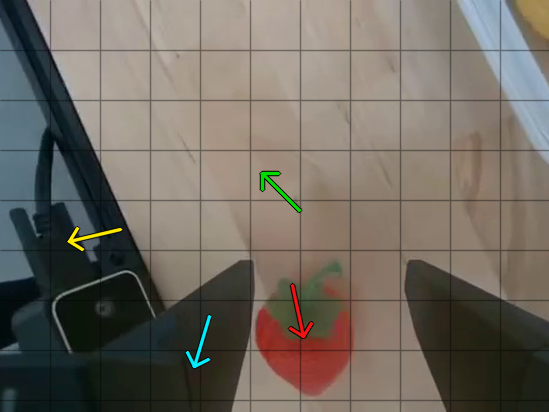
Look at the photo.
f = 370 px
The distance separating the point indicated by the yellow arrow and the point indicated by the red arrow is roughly 0.111m.
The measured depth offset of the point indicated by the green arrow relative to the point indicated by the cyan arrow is 0.098m.
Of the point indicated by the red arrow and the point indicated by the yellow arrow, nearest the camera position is the point indicated by the red arrow.
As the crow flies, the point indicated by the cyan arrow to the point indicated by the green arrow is 0.106m.
